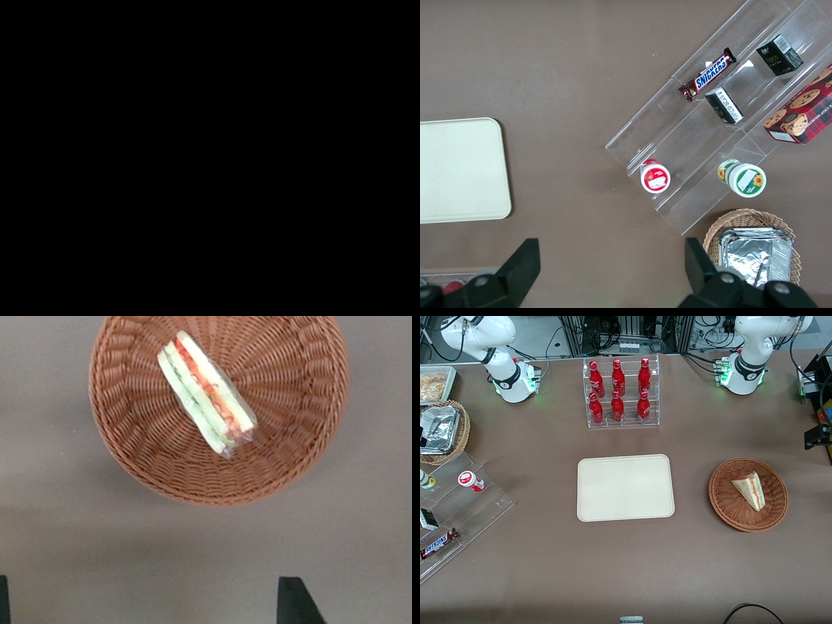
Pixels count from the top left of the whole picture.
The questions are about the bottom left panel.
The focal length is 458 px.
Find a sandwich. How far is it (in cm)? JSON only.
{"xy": [207, 394], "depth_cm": 48.2}
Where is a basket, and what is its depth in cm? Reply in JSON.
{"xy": [295, 350], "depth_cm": 54.5}
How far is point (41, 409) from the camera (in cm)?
58.6
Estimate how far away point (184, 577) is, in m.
0.65
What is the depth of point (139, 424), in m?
0.57
